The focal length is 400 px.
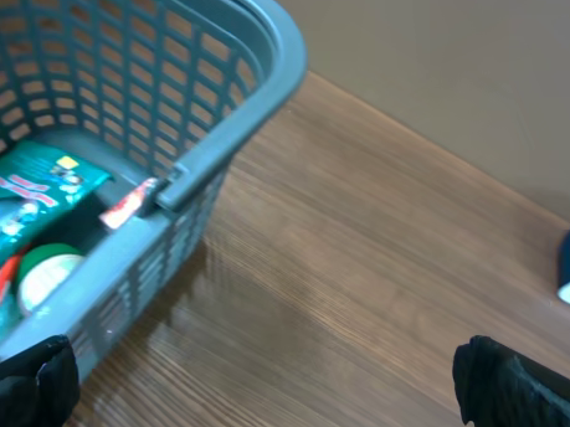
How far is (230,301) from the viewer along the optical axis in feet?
1.472

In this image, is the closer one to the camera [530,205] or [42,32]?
[42,32]

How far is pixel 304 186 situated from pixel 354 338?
0.690ft

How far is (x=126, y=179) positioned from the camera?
1.475 ft

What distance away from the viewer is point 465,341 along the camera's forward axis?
1.636 feet

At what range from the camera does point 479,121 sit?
24.15 inches

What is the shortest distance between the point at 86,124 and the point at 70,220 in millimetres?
123

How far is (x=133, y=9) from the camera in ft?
1.010

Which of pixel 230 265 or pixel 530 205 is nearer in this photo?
pixel 230 265

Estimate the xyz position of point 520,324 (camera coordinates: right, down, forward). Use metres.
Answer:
(0.309, 0.146, 0.534)

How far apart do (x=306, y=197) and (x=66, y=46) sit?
0.325 meters

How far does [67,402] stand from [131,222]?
0.089 m

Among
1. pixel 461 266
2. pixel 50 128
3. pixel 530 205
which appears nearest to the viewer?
pixel 50 128

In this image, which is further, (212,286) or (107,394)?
(212,286)

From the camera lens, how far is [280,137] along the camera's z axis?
596 mm

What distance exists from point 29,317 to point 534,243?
26.23 inches

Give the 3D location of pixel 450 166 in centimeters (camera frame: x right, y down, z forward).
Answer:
(26.4, -7.5, 65.4)

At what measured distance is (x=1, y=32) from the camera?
0.348 meters

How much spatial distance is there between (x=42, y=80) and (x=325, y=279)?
1.247 feet

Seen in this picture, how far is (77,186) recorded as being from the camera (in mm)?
362

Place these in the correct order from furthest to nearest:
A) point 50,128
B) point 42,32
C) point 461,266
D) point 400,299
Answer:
point 461,266 → point 400,299 → point 50,128 → point 42,32

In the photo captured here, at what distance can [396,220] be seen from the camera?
0.571 metres

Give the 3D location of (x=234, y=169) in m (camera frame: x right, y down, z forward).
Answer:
(-0.069, -0.059, 0.543)
